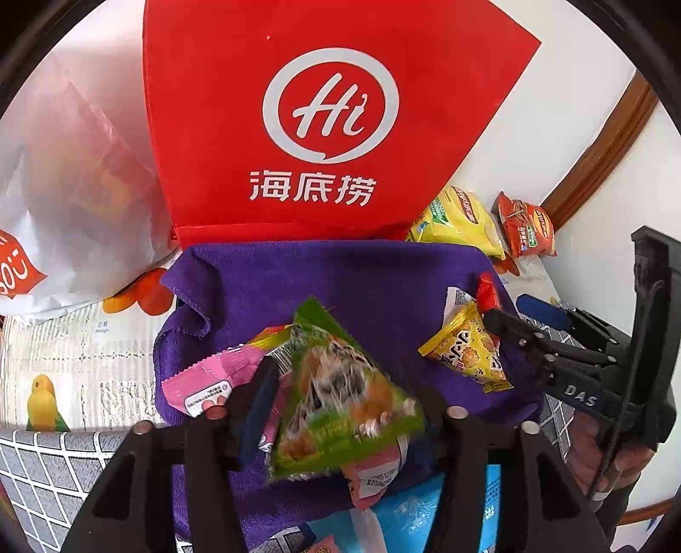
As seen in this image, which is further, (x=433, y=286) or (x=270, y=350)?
(x=433, y=286)

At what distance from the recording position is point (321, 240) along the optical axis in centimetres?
22.8

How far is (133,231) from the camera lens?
6.39 inches

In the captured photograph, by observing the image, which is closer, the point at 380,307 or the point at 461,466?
the point at 461,466

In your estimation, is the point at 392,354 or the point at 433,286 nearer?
the point at 392,354

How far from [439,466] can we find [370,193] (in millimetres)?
188

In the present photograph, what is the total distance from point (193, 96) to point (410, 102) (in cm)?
12.8

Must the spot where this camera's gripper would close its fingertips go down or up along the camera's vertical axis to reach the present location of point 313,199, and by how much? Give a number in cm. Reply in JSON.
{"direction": "up", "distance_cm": 10.9}

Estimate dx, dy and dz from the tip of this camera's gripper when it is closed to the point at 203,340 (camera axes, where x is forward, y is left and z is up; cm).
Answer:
(4.5, 9.9, 0.1)

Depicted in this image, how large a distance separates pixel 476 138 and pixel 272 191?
161 millimetres

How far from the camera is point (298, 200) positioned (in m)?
0.189

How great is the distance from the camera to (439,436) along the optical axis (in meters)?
0.067

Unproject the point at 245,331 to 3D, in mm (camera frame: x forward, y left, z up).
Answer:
(202, 73, -29)

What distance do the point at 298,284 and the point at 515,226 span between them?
0.392 metres

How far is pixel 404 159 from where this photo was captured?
16.9 centimetres

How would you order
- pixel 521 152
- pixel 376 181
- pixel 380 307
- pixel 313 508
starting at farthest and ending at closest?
pixel 521 152, pixel 380 307, pixel 376 181, pixel 313 508

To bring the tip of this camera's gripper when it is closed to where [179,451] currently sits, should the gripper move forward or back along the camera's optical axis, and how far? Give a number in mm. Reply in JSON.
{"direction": "back", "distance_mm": 70}

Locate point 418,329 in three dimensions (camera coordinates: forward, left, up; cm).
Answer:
(24.4, -8.0, -3.2)

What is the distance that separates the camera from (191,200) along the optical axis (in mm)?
161

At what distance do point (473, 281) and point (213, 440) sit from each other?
30.1cm

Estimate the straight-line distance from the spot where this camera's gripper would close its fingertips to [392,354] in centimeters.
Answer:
10.8

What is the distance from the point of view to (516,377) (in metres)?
0.224

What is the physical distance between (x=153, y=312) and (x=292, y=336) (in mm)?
148

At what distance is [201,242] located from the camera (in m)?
0.198

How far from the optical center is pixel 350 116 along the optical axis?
13.3 centimetres

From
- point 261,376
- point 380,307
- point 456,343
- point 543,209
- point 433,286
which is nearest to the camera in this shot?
point 261,376

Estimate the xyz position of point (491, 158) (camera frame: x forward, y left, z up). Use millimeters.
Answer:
(311, -240, 213)
